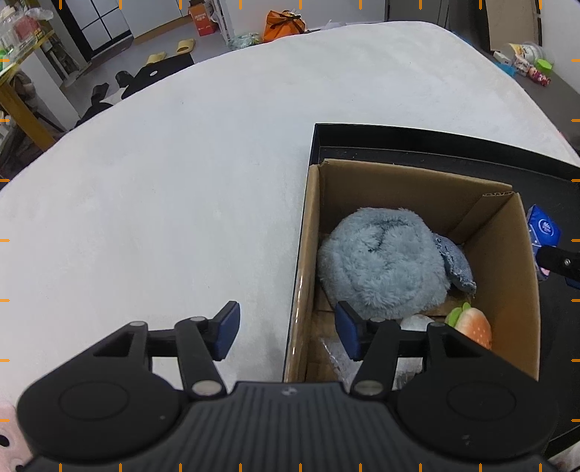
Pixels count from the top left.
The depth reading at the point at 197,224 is 26.1 centimeters.
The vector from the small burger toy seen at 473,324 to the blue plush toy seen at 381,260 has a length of 7.3 centimeters.
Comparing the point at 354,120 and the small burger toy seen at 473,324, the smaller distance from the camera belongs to the small burger toy seen at 473,324.
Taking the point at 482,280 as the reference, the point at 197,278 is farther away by 7.0 centimeters.
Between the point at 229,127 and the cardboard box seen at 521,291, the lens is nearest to the cardboard box seen at 521,291.
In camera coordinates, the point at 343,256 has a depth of 15.5 centimeters.
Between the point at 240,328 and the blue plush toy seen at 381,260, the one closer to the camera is the blue plush toy seen at 381,260.
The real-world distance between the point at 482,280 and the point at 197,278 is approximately 23.5 centimeters.
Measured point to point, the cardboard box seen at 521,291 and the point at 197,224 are 27.2 centimeters apart.
